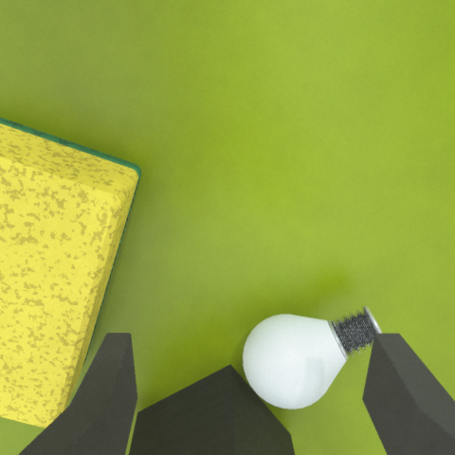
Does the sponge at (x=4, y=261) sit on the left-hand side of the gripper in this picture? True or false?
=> True.
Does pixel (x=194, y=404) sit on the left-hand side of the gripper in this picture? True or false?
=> True.
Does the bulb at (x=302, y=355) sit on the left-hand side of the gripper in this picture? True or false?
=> False.
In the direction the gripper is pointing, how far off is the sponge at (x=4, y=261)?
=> Roughly 0.027 m ahead of the tips.
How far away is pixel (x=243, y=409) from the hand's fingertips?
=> Approximately 0.079 m.
